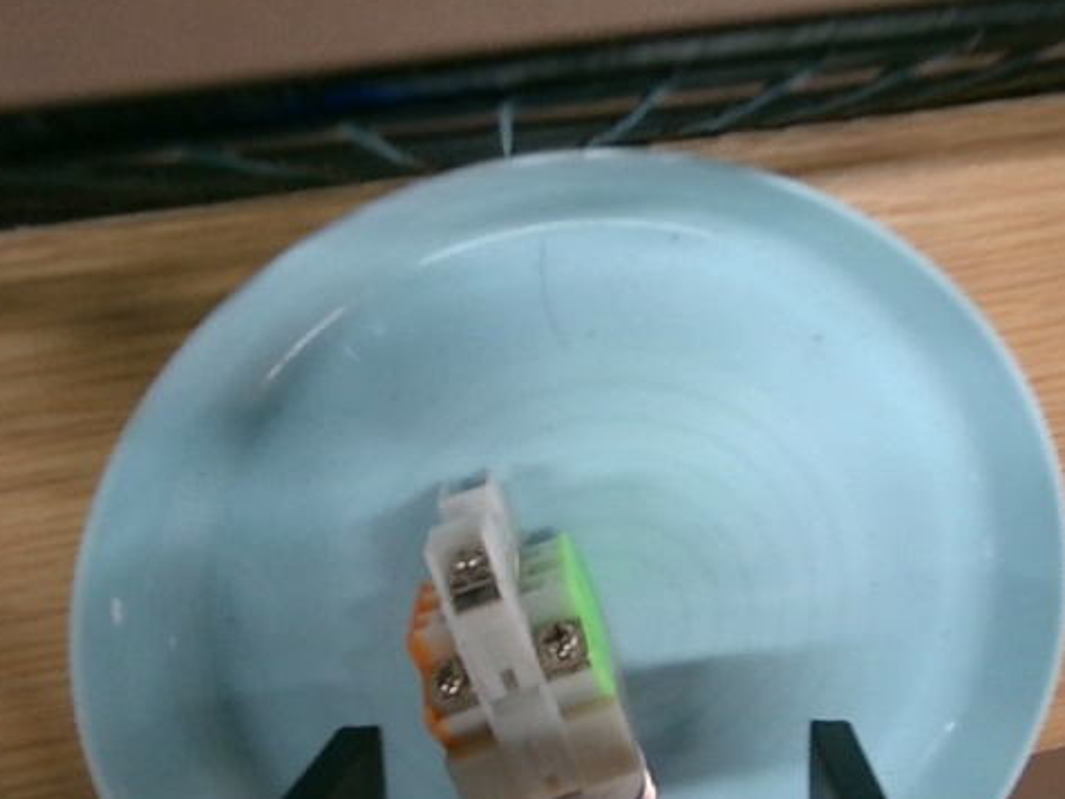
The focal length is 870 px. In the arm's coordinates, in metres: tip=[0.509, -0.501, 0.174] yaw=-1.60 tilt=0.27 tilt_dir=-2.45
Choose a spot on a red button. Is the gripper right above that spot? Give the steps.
Red button: pixel (526, 712)
Going straight down, the gripper lands at: (599, 756)
Gap right in the image ≈ -0.013 m
Gap up in the image ≈ 0.023 m
Image right, in the arm's axes = (cos(yaw), sin(yaw)) = (cos(-1.60), sin(-1.60)) = (-0.029, -1.000)
Image up, in the arm's axes = (-sin(yaw), cos(yaw)) = (1.000, -0.029)
Move = gap right × image right + gap up × image up = -0.013 × (-0.029, -1.000) + 0.023 × (1.000, -0.029) = (0.023, 0.012) m
Target = tip + move = (0.509, -0.501) + (0.023, 0.012) = (0.532, -0.489) m
Length of the move = √(0.023² + 0.012²) = 0.026 m
Lined up (within 0.02 m)? 0.026 ≥ 0.02, so no
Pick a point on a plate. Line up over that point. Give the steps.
Plate: pixel (781, 374)
Going straight down, the gripper lands at: (599, 756)
Gap right in the image ≈ 0.043 m
Gap up in the image ≈ 0.066 m
Image right, in the arm's axes = (cos(yaw), sin(yaw)) = (cos(-1.60), sin(-1.60)) = (-0.029, -1.000)
Image up, in the arm's axes = (-sin(yaw), cos(yaw)) = (1.000, -0.029)
Move = gap right × image right + gap up × image up = 0.043 × (-0.029, -1.000) + 0.066 × (1.000, -0.029) = (0.065, -0.045) m
Target = tip + move = (0.509, -0.501) + (0.065, -0.045) = (0.574, -0.546) m
Length of the move = √(0.065² + (-0.045)²) = 0.079 m
Lined up before the move (within 0.02 m)? 0.079 ≥ 0.02, so no
